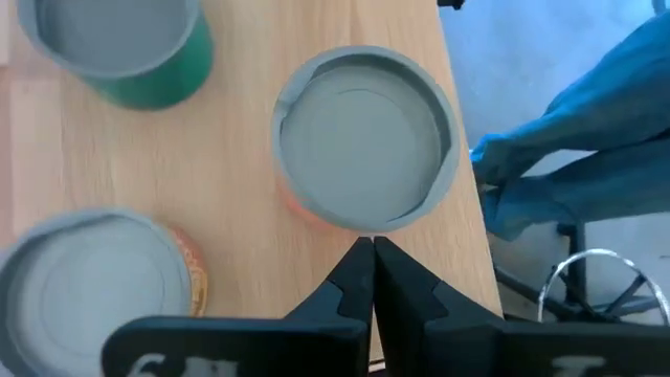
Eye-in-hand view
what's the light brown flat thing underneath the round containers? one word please table
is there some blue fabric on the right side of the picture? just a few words yes, at the right edge
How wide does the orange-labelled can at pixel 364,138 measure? 68 mm
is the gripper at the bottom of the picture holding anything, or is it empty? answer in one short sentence the gripper is empty, with its fingers closed together.
